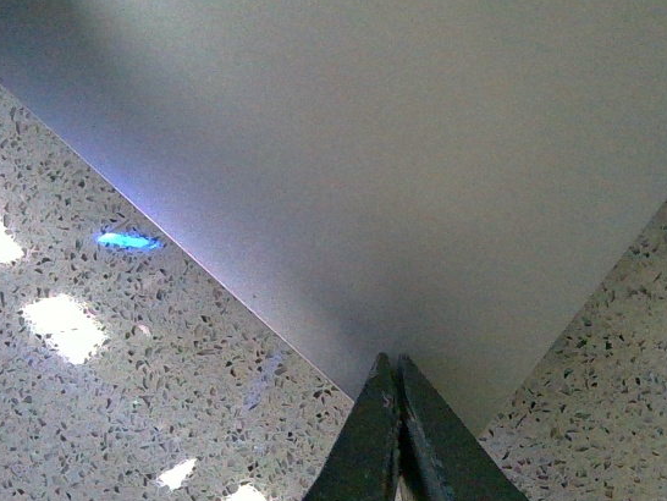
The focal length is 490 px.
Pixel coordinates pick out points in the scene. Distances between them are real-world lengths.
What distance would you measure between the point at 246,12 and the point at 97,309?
102 mm

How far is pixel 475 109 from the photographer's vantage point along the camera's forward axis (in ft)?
0.356

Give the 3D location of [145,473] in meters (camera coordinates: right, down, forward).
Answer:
(-0.059, 0.070, 0.151)

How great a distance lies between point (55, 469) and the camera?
15.5 centimetres

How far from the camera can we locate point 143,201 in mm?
133

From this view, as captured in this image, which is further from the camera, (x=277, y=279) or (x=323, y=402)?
(x=323, y=402)

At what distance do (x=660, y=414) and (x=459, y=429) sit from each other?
0.300 ft

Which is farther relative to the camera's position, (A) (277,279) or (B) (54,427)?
(B) (54,427)

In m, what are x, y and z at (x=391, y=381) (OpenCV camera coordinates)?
(0.010, 0.024, 0.087)

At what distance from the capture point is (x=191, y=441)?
14.9 centimetres

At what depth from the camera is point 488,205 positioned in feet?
0.355

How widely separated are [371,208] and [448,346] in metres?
0.036

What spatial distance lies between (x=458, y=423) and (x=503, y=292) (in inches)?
1.64

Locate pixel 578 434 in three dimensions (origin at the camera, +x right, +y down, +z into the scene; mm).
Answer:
(69, 52, 133)

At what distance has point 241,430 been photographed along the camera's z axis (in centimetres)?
14.7

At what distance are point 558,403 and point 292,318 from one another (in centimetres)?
8.0

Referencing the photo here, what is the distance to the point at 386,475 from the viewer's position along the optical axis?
0.066 metres

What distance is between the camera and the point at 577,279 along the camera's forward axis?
11.0cm

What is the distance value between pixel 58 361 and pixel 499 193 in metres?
0.144

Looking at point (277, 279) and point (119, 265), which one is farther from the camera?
point (119, 265)

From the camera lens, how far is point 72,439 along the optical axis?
155mm
